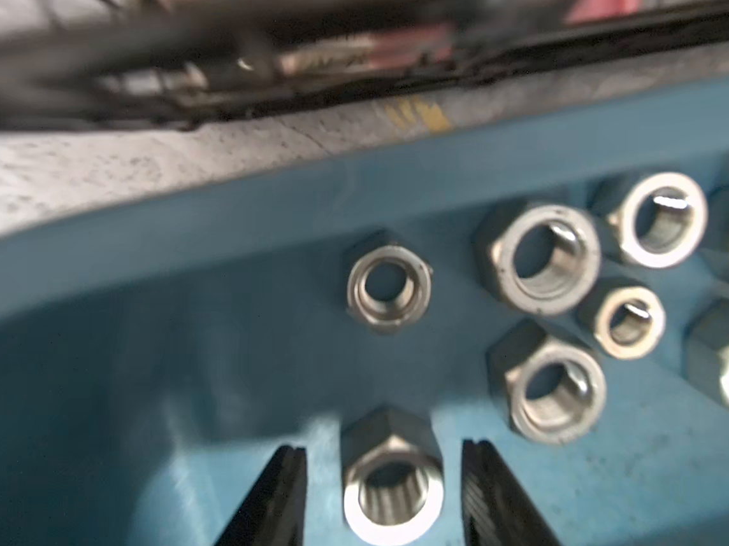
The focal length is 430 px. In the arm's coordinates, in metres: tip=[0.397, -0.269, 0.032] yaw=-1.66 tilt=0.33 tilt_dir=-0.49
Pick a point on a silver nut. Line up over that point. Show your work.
Silver nut: pixel (388, 446)
Spot straight below the gripper: (381, 446)
Offset right in the image ≈ 0.002 m
Offset up in the image ≈ 0.000 m
Image right, in the arm's axes = (cos(yaw), sin(yaw)) = (cos(-1.66), sin(-1.66)) = (-0.089, -0.996)
Image up, in the arm's axes = (-sin(yaw), cos(yaw)) = (0.996, -0.089)
Move = offset right × image right + offset up × image up = 0.002 × (-0.089, -0.996) + 0.000 × (0.996, -0.089) = (0.000, -0.002) m
New position = tip + move = (0.397, -0.269) + (0.000, -0.002) = (0.397, -0.271) m
Length of the move = √(0.000² + (-0.002)²) = 0.002 m
Lined up to begin with (within 0.02 m)? 0.002 < 0.02, so yes
